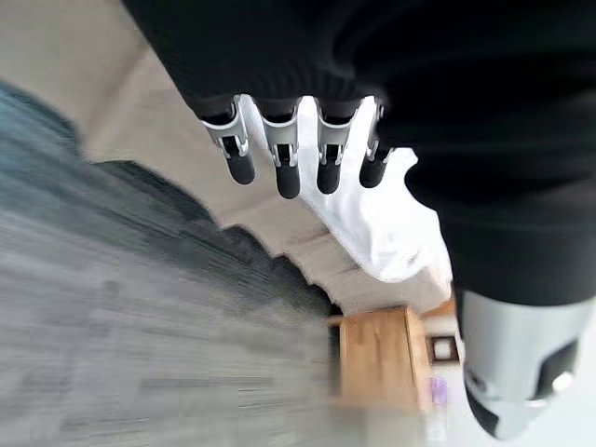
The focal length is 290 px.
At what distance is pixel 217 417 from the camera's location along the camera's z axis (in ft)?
2.488

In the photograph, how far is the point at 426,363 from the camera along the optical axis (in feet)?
4.348

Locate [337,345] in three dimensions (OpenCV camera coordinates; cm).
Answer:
(15.8, 50.1, 139.2)

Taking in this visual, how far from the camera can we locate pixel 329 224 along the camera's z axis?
2.113 feet

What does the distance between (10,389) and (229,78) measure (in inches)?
24.90

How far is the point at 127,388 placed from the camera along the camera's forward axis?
589 millimetres

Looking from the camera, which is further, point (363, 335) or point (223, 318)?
point (363, 335)

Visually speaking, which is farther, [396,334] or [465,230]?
[396,334]

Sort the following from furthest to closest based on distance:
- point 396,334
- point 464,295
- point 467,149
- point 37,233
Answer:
point 396,334, point 37,233, point 464,295, point 467,149

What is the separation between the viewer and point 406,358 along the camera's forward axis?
1.152 meters

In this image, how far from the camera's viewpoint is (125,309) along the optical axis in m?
0.615

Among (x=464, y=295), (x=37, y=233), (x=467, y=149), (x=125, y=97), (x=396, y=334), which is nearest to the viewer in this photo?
(x=467, y=149)

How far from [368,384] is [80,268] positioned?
106.9cm

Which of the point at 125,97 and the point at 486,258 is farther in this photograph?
the point at 125,97

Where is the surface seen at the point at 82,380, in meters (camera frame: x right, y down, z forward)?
(-0.402, 0.254, 0.528)

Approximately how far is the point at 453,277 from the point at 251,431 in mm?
970

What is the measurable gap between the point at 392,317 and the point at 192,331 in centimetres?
81.8

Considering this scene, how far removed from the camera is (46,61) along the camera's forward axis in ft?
1.203

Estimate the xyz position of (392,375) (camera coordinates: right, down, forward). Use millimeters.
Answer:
(347, 535, 1154)

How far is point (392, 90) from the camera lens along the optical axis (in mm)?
59

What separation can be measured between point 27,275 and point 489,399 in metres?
0.664

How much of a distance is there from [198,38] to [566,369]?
0.383ft

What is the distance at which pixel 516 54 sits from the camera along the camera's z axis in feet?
0.148
